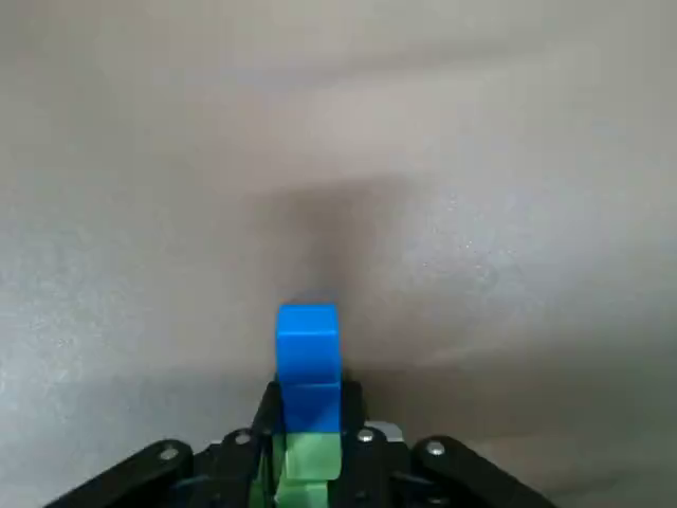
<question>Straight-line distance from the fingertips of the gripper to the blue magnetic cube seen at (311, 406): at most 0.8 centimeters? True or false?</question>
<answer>False.</answer>
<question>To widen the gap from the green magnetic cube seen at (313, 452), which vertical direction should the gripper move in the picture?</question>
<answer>up</answer>
